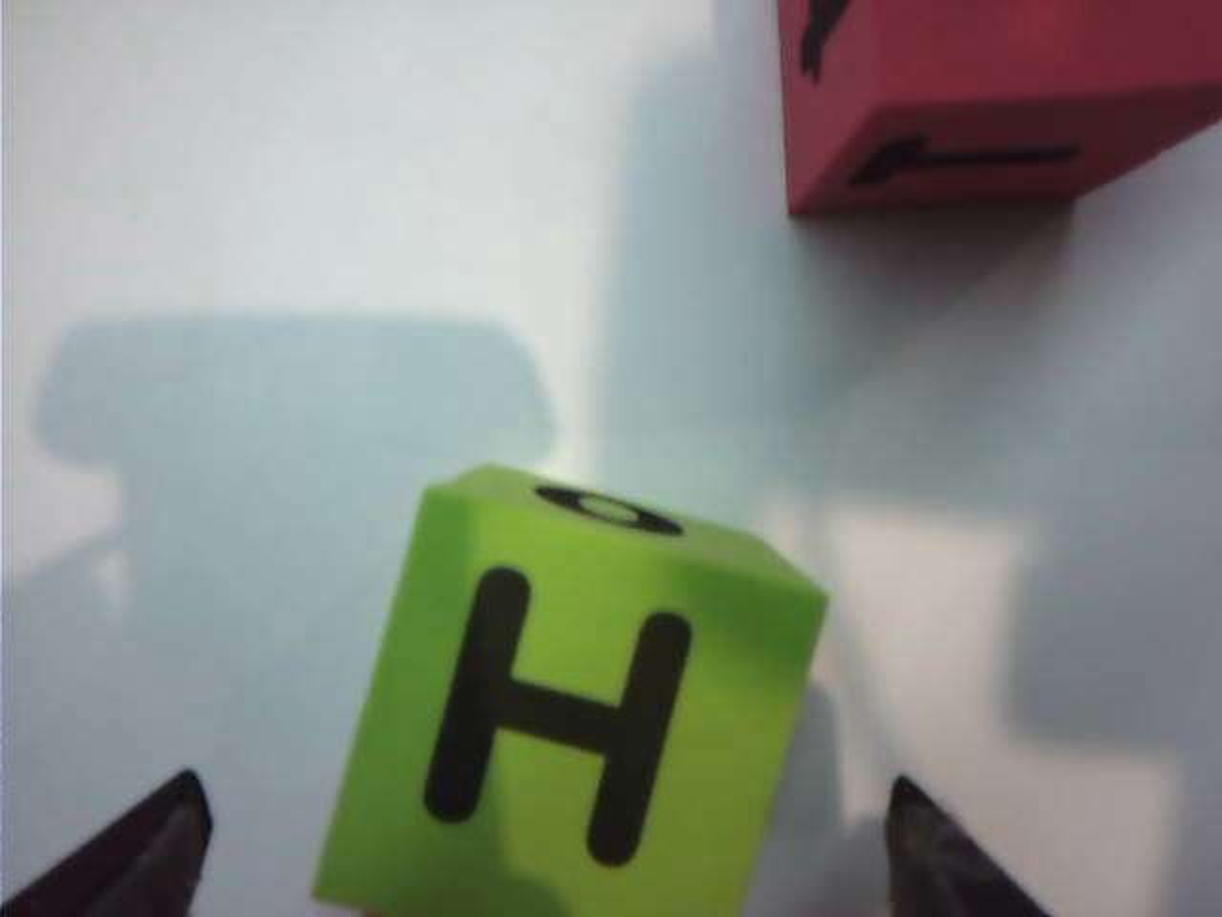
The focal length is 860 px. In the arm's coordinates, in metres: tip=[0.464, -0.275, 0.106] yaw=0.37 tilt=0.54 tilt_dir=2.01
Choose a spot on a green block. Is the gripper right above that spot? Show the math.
Green block: at (587, 688)
Where the gripper would land: (551, 782)
Gap right in the image ≈ 0.003 m
Gap up in the image ≈ 0.012 m
Image right, in the arm's axes = (cos(yaw), sin(yaw)) = (cos(0.37), sin(0.37)) = (0.932, 0.362)
Image up, in the arm's axes = (-sin(yaw), cos(yaw)) = (-0.362, 0.932)
Move = gap right × image right + gap up × image up = 0.003 × (0.932, 0.362) + 0.012 × (-0.362, 0.932) = (-0.002, 0.012) m
Goal = tip + move = (0.464, -0.275) + (-0.002, 0.012) = (0.462, -0.263) m
Length of the move = √((-0.002)² + 0.012²) = 0.012 m
Lined up (within 0.02 m)? 0.012 < 0.02, so yes
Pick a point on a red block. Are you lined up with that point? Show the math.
Red block: at (919, 100)
Where the gripper would land: (551, 782)
Gap right in the image ≈ 0.040 m
Gap up in the image ≈ 0.080 m
Image right, in the arm's axes = (cos(yaw), sin(yaw)) = (cos(0.37), sin(0.37)) = (0.932, 0.362)
Image up, in the arm's axes = (-sin(yaw), cos(yaw)) = (-0.362, 0.932)
Move = gap right × image right + gap up × image up = 0.040 × (0.932, 0.362) + 0.080 × (-0.362, 0.932) = (0.008, 0.089) m
Goal = tip + move = (0.464, -0.275) + (0.008, 0.089) = (0.472, -0.186) m
Length of the move = √(0.008² + 0.089²) = 0.089 m
Lined up (within 0.02 m)? 0.089 ≥ 0.02, so no
